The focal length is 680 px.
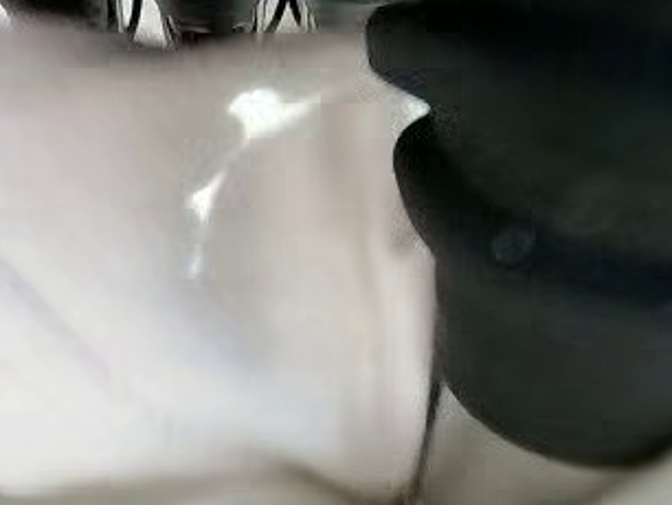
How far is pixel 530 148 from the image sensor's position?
0.07 meters

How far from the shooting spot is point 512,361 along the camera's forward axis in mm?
83

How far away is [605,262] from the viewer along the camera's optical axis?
77 millimetres

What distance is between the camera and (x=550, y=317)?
0.08 m

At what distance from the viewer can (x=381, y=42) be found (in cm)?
7.5

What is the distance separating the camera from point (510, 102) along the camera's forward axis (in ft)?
0.23

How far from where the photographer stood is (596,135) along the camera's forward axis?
0.07 metres

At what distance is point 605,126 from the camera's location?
2.63 inches

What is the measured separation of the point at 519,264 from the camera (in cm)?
7.9

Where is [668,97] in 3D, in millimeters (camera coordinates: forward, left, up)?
(64, -28, 13)
